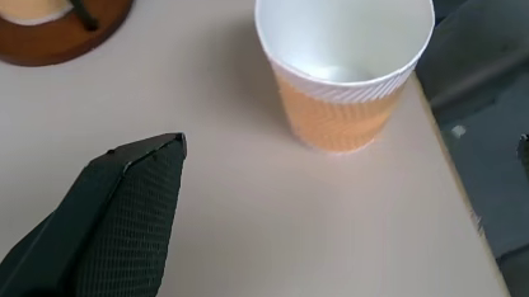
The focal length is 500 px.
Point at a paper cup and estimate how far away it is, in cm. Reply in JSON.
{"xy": [343, 14], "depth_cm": 24.5}
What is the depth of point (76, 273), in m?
0.060
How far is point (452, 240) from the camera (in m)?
0.239
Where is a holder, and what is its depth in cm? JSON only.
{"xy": [98, 12], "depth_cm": 29.4}
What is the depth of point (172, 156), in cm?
9.6
